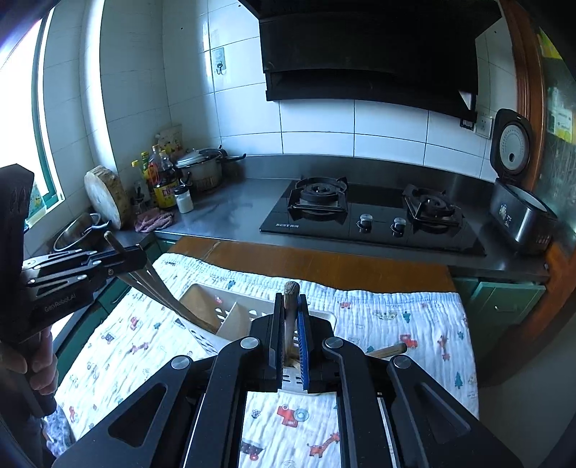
distance from camera to pixel 472,271?
18.7 in

distance from camera to pixel 390,191?
34.1 in

distance from camera to pixel 351,126?
32.8 in

distance from camera to pixel 180,121?
39.6 in

distance from camera to pixel 190,89?
34.6 in

distance from camera to pixel 396,111?
28.6 in

